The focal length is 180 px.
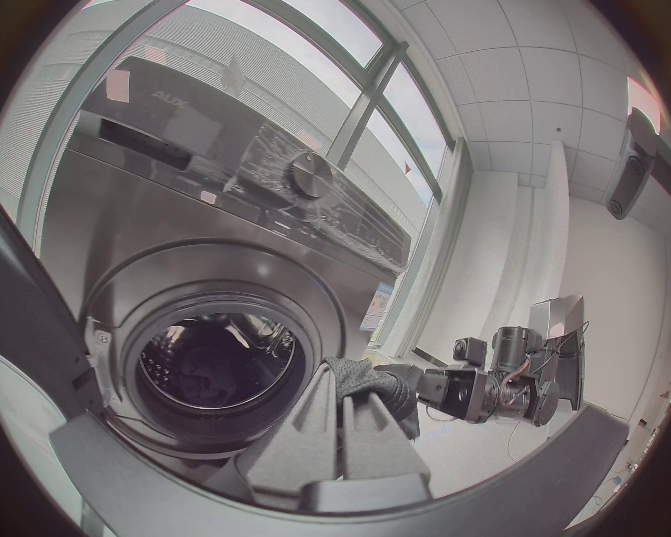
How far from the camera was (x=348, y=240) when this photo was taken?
0.274 metres

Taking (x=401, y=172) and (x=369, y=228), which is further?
(x=401, y=172)

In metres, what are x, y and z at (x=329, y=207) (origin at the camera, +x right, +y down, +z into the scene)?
(-0.007, -0.083, 0.240)

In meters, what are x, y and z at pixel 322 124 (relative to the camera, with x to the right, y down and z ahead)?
(-0.081, -0.935, 0.997)

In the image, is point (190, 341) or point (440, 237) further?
point (440, 237)

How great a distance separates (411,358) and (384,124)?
246.2cm

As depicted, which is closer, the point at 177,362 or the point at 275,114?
the point at 177,362

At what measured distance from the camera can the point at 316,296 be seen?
0.928 ft

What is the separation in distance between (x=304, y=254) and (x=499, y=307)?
8.288 feet

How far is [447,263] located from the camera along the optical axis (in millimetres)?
2068

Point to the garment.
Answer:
(369,382)

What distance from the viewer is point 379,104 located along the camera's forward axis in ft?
3.569

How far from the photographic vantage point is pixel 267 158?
176 millimetres

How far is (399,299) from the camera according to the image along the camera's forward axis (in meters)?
1.884

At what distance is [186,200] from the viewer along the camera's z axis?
0.143 metres

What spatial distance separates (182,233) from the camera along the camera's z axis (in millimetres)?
150

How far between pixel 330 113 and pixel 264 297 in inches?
52.12

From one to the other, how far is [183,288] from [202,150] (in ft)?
0.487
